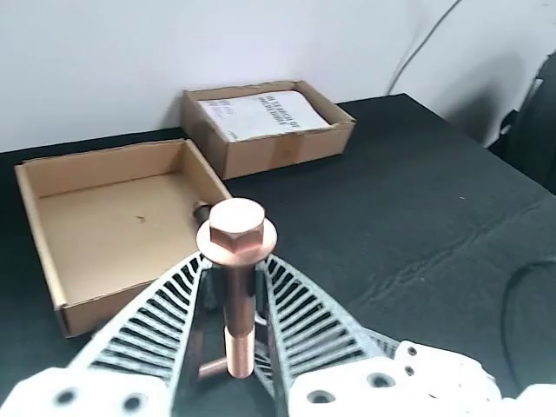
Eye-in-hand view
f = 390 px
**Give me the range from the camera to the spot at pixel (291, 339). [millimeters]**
88mm.

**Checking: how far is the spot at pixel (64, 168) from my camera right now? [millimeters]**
334mm.

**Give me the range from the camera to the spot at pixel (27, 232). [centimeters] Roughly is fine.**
32cm.

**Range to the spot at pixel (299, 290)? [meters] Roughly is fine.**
0.10m.

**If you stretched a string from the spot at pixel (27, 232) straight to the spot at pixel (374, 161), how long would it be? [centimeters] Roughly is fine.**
44cm.

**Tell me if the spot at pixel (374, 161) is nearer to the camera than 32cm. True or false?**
False.

